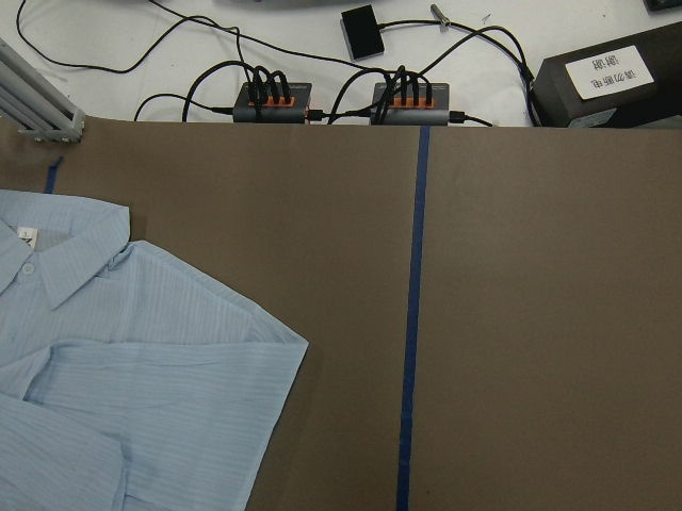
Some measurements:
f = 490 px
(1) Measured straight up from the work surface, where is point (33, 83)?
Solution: about 8.7 centimeters
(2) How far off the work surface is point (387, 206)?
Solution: about 0.0 centimeters
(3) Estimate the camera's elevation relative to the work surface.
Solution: about 45.5 centimeters
